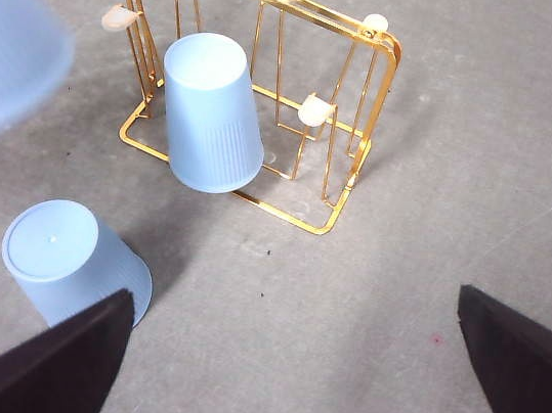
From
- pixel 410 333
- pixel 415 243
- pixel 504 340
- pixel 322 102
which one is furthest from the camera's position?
pixel 415 243

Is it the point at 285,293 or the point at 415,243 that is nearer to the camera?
the point at 285,293

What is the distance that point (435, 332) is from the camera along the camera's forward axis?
1.264 ft

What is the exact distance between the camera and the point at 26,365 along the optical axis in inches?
3.39

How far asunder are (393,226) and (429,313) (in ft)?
0.28

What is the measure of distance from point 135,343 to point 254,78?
303mm

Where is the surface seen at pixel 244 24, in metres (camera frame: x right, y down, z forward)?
(-0.038, -0.222, 0.556)

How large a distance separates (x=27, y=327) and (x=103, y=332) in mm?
314

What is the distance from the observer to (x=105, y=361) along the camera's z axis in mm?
110

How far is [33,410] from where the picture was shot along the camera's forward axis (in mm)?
86

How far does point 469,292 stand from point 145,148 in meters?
0.39

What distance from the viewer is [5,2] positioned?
182 mm

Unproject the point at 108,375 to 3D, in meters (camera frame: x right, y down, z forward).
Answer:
(-0.039, 0.039, 0.111)

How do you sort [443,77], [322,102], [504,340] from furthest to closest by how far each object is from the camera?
[443,77]
[322,102]
[504,340]

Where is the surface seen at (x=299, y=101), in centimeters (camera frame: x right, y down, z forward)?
(2.6, -11.5, 50.2)

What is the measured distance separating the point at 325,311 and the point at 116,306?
294 mm

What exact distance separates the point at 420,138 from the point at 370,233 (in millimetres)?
131

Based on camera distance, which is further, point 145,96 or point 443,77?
point 443,77

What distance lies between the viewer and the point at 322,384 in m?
0.36

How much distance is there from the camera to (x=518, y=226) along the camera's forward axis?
0.44m

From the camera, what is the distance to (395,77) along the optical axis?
1.729 ft

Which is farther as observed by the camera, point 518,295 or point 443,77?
point 443,77

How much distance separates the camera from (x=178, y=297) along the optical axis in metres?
0.39
